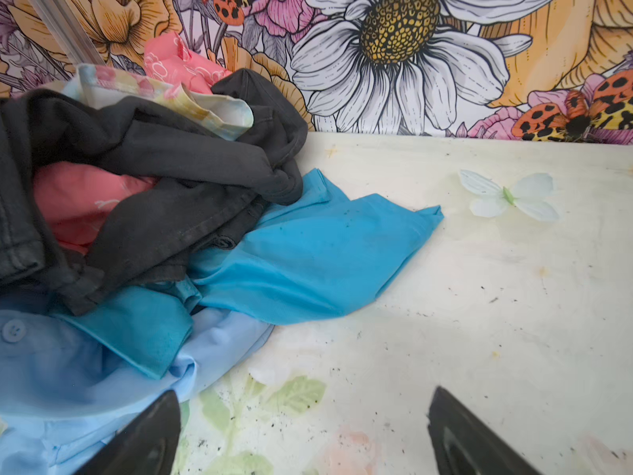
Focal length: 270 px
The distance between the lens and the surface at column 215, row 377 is 22.0 centimeters.
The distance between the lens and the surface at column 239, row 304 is 24.1 centimeters.
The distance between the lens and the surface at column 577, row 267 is 27.1 centimeters.
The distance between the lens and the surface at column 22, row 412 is 15.0 centimeters.
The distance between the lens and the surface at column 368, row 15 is 38.5 centimeters.
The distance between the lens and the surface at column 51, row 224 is 20.9 centimeters.
